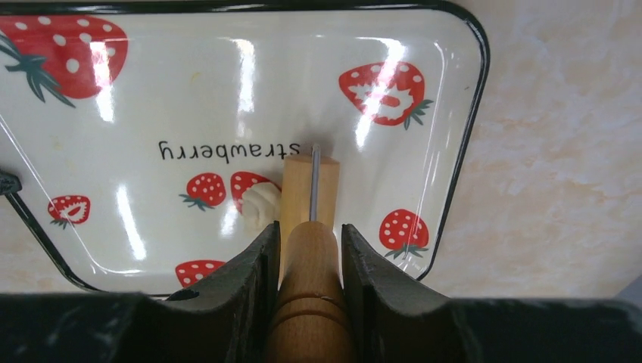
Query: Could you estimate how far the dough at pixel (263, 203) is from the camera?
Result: Close to 27.4 centimeters.
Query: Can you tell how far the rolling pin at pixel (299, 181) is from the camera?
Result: About 21.0 centimeters from the camera.
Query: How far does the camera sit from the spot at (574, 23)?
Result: Somewhere near 20.8 centimeters.
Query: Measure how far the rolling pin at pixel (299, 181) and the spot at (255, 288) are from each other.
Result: Estimated: 13.4 centimeters.
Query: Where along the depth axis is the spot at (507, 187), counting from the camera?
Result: Its depth is about 28.4 centimeters.
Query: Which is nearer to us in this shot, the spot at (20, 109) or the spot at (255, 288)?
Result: That's the spot at (255, 288).
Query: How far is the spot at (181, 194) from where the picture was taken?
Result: Maybe 27.6 centimeters.
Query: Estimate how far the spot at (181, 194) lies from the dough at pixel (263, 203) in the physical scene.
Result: Somewhere around 7.1 centimeters.
